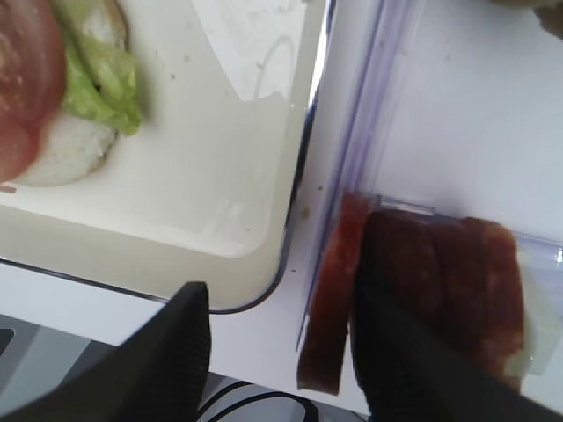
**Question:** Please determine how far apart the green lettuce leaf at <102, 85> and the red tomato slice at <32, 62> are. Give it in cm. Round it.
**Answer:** 2 centimeters.

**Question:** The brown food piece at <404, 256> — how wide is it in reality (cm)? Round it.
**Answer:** 2 centimeters.

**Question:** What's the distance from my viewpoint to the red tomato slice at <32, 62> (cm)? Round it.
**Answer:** 14 centimeters.

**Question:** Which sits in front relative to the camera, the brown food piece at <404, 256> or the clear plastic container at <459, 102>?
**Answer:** The brown food piece.

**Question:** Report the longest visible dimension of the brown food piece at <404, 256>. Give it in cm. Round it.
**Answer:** 3 centimeters.

